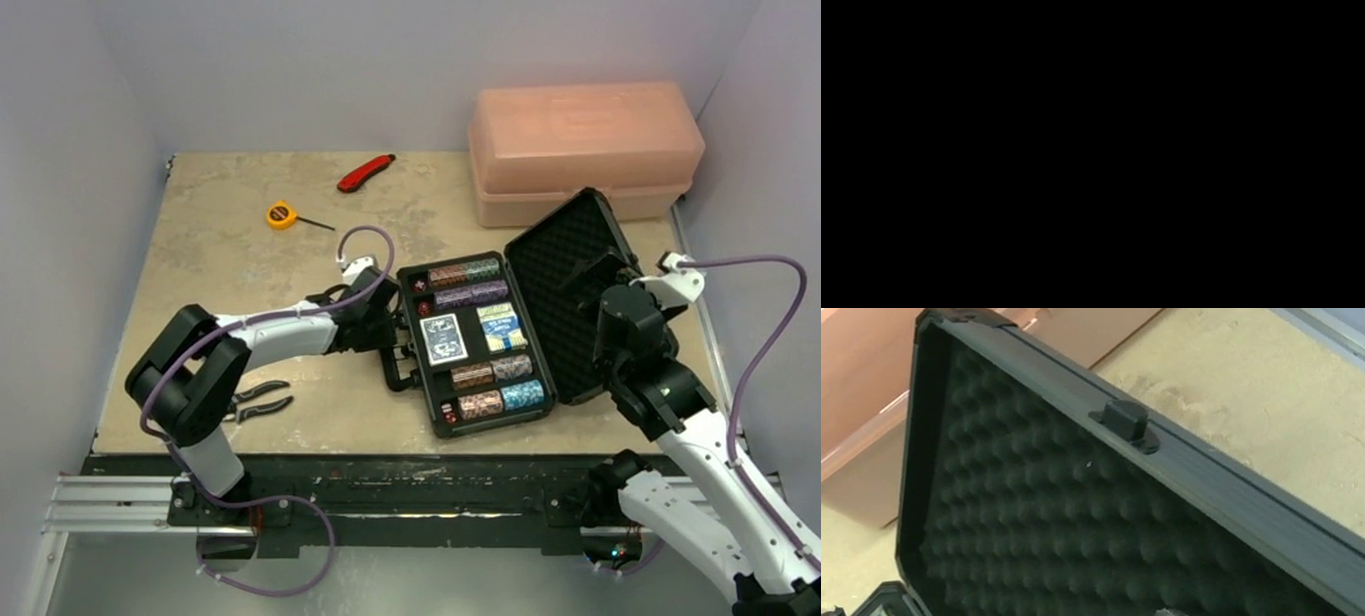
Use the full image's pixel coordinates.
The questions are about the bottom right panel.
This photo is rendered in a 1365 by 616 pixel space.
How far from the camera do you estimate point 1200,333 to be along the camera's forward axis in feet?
1.65

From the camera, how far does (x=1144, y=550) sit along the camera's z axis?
0.24 meters

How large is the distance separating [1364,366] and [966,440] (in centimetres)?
30.7

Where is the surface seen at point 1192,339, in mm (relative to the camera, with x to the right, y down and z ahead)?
(86, -109, 503)

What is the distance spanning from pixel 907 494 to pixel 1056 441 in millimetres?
144

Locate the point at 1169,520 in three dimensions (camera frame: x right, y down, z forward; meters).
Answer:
(0.032, 0.025, 0.235)

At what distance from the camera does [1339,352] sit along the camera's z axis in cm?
45.8

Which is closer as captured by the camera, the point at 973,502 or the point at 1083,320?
the point at 973,502

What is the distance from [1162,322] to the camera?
20.63 inches

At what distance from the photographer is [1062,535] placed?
11.14 inches

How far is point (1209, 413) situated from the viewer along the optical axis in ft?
1.50

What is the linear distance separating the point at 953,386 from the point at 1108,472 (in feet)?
0.41

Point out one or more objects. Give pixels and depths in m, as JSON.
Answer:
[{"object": "half-raised foam lid", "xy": [1056, 543], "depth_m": 0.284}]

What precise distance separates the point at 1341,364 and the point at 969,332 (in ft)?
1.00

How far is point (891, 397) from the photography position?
1.313 ft

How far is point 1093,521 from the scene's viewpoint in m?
0.27

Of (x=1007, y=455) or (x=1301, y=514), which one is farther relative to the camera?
(x=1007, y=455)
